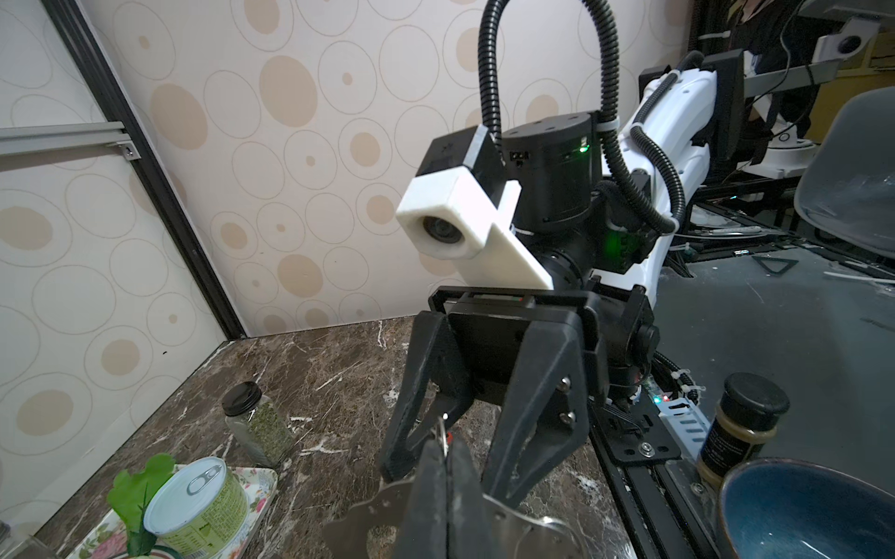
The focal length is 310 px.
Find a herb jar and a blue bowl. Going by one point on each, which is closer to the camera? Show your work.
Herb jar: pixel (256, 424), depth ≈ 39.1 cm
Blue bowl: pixel (794, 509), depth ≈ 25.7 cm
Depths: 25.7 < 39.1
Closer to the camera: blue bowl
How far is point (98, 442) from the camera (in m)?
0.501
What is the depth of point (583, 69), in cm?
53.0
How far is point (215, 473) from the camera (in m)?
0.348
